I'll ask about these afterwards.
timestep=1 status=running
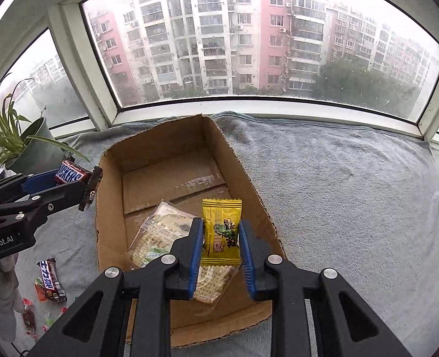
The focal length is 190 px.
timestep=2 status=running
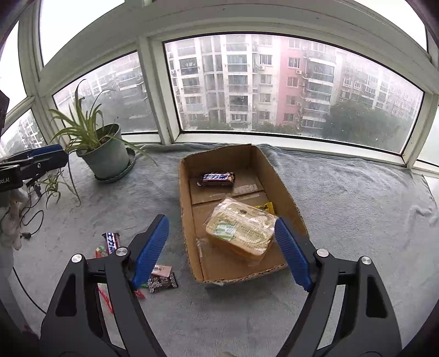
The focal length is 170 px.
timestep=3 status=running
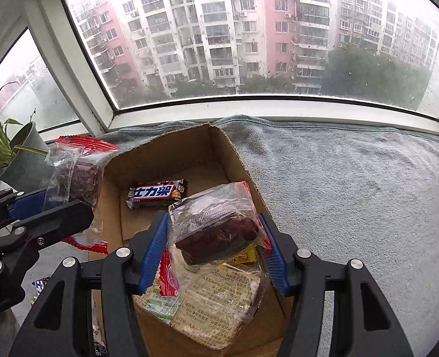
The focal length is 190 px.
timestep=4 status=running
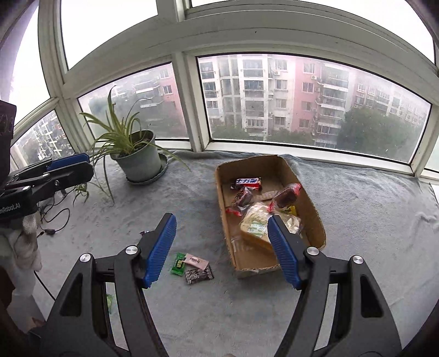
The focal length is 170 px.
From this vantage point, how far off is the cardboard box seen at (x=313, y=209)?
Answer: 11.0 inches
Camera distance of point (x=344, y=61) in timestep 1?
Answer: 9.5 inches
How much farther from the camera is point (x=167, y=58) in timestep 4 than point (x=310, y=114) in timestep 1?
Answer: 1.9 inches
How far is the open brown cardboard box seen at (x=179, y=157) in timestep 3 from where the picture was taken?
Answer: 9.5 inches
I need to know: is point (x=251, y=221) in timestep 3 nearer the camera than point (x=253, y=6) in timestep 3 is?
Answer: yes
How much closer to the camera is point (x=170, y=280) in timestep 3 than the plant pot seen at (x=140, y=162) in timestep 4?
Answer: 13.1 inches
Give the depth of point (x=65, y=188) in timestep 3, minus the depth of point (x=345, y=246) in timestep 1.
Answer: -4.1 inches
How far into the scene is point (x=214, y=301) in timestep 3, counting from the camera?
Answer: 5.3 inches
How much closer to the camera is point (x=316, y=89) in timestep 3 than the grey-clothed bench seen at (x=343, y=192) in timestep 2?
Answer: 1.7 inches
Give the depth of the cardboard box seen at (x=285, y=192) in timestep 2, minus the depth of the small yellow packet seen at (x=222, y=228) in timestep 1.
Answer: 5.8 inches
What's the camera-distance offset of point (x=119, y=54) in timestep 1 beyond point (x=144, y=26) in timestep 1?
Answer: 1.6 inches
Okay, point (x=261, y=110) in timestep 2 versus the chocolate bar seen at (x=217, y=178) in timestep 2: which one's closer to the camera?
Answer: the chocolate bar seen at (x=217, y=178) in timestep 2
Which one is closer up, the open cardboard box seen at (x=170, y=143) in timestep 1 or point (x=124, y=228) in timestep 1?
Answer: point (x=124, y=228) in timestep 1
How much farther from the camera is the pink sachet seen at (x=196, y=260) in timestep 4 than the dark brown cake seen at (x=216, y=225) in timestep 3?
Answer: 7.8 inches
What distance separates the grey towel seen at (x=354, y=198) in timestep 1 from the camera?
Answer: 8.8 inches
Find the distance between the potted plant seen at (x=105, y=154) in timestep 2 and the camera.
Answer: 13.8 inches
